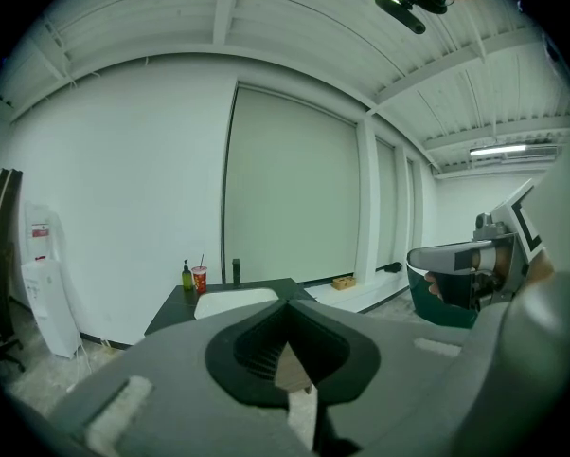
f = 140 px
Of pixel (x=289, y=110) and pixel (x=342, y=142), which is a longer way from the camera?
pixel (x=342, y=142)
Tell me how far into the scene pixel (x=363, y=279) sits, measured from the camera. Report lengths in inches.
61.0 in
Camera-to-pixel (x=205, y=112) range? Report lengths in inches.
31.5 in
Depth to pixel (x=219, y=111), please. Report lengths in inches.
33.0 in
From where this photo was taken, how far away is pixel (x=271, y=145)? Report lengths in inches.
46.4 in
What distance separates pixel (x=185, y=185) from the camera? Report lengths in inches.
31.5 in
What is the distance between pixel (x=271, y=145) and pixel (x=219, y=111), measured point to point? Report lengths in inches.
20.3 in
